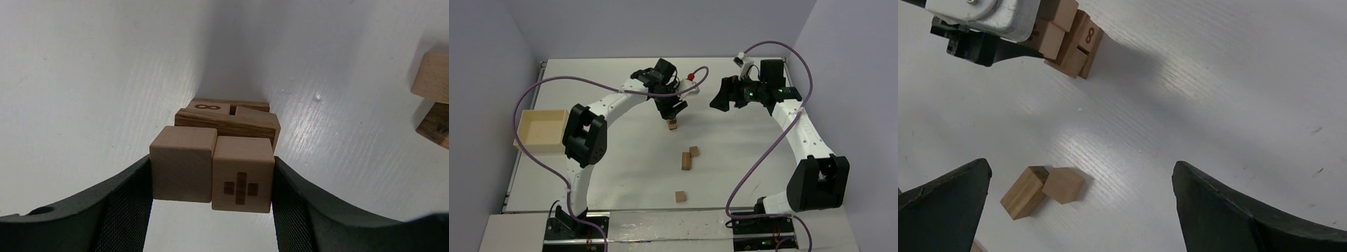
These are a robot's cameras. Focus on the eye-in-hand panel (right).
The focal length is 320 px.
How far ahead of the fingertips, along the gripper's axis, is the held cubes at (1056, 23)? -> 0.174 m
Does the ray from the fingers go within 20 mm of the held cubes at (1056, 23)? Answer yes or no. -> No
